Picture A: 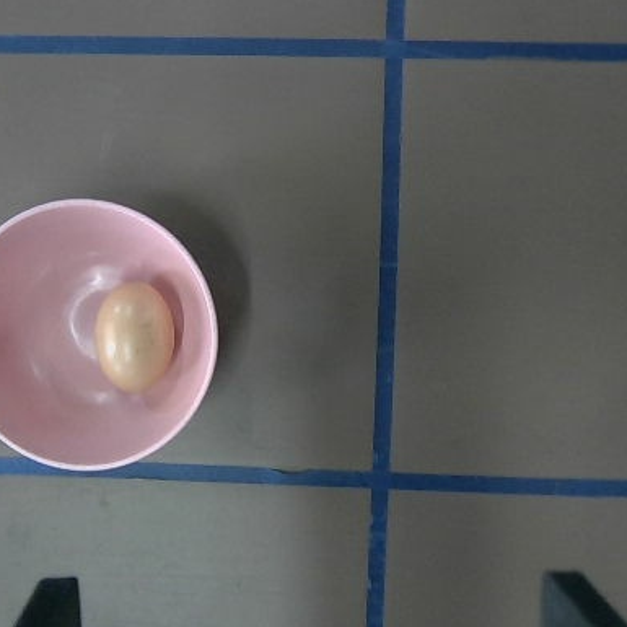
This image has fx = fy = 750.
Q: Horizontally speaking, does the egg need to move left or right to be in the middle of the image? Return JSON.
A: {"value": "right"}
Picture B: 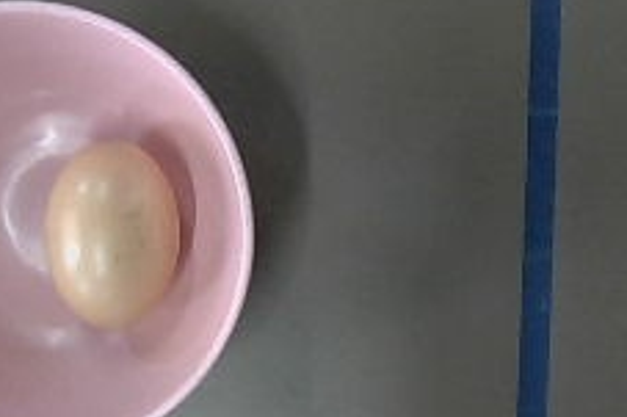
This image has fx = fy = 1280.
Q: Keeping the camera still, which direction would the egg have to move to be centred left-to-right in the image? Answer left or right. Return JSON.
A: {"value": "right"}
